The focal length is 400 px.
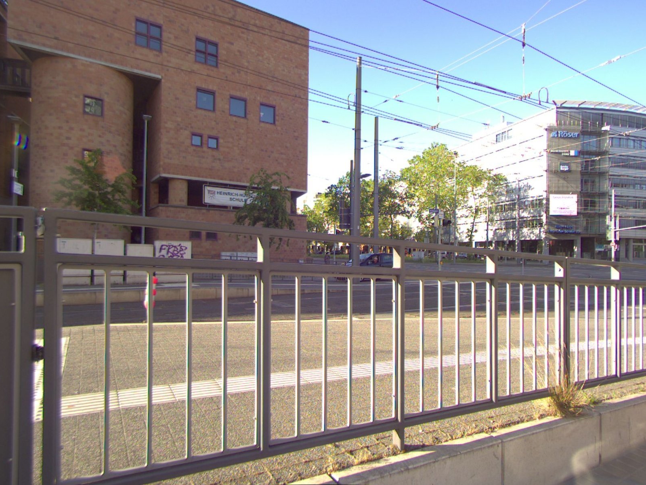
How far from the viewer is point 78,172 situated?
67.7 ft

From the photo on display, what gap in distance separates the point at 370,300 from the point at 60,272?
9104 millimetres

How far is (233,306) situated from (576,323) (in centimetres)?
691

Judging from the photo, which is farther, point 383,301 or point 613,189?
point 613,189

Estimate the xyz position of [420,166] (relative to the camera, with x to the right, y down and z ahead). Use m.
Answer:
(17.27, -12.94, 70.40)

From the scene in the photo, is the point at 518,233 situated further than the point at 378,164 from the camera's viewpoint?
Yes

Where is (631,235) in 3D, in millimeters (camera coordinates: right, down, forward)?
(53500, -1270, 69174)

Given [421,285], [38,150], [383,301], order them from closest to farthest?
1. [383,301]
2. [421,285]
3. [38,150]

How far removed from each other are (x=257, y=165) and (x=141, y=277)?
67.3 ft

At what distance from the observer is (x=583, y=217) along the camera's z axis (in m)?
69.6

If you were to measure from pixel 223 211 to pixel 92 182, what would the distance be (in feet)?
34.9

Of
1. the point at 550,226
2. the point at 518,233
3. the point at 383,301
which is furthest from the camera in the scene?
the point at 518,233

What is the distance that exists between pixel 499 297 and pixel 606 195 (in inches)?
2721

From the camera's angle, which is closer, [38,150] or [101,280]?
[101,280]

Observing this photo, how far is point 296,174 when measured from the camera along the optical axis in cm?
3423

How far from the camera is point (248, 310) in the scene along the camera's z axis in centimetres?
865

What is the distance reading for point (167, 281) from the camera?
12571mm

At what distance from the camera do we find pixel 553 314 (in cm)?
817

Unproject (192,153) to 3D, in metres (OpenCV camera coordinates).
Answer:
(-9.59, -6.27, 29.28)

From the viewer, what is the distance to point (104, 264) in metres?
12.3

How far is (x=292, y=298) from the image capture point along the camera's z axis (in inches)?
432

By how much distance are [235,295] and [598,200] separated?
74495 millimetres

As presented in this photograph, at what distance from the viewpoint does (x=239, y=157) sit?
31255 mm
